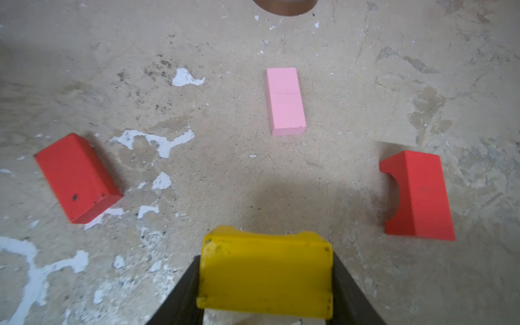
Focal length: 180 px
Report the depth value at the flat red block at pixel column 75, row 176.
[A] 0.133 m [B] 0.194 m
A
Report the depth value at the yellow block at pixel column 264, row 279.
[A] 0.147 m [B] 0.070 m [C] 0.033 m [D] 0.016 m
B
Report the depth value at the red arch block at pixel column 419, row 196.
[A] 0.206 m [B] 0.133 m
B
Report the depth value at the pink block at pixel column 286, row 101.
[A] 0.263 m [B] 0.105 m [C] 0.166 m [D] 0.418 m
C
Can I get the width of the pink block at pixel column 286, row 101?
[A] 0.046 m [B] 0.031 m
B
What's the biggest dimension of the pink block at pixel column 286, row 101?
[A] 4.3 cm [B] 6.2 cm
B
